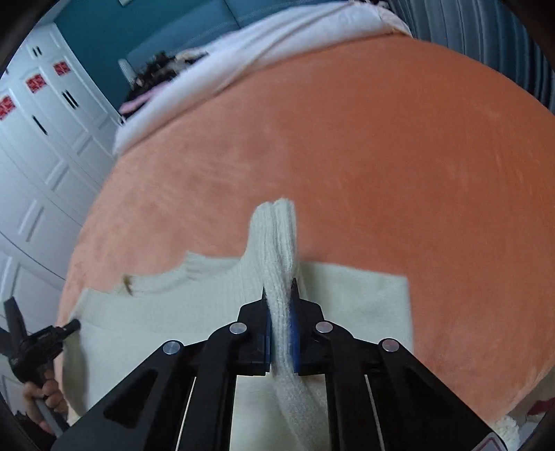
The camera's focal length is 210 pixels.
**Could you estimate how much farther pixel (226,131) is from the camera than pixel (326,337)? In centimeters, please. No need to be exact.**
35 cm.

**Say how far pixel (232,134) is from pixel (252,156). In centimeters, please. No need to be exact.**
13 cm.

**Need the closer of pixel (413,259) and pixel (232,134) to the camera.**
Pixel (413,259).

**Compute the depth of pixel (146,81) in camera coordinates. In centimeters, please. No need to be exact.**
82 cm.

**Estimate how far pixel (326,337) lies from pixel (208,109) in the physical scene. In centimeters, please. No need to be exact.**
74 cm.

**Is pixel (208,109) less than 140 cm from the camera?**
Yep.

